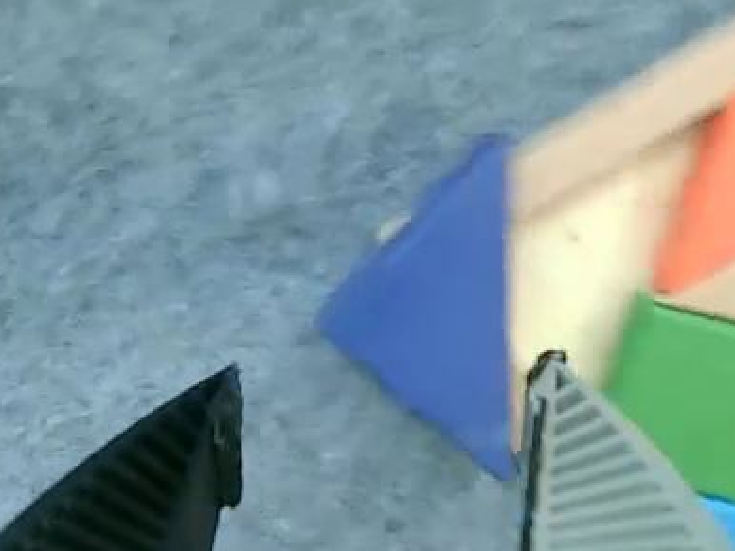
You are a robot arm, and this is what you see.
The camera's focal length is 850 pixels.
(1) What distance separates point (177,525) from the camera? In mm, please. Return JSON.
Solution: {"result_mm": 98}
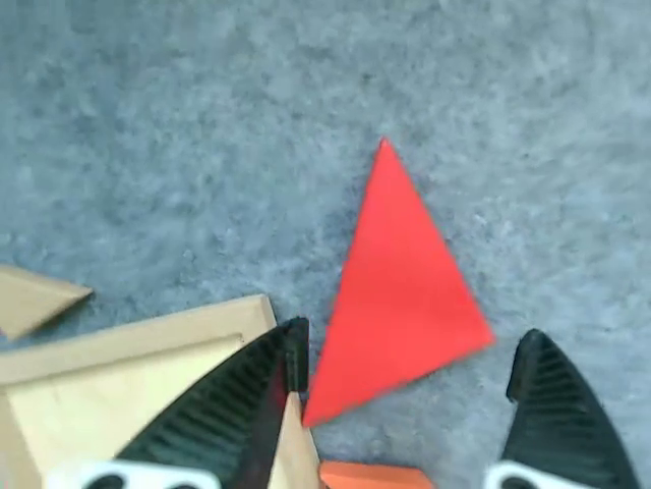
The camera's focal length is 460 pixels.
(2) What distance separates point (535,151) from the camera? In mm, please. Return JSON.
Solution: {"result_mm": 133}
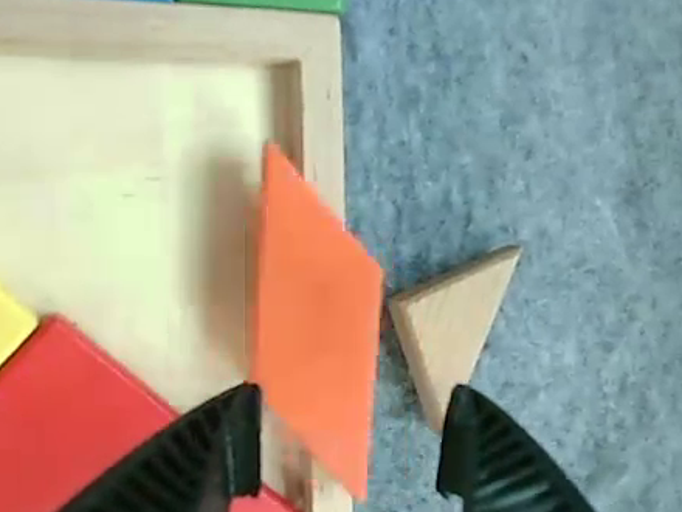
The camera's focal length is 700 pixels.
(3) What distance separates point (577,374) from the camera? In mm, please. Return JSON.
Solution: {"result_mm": 185}
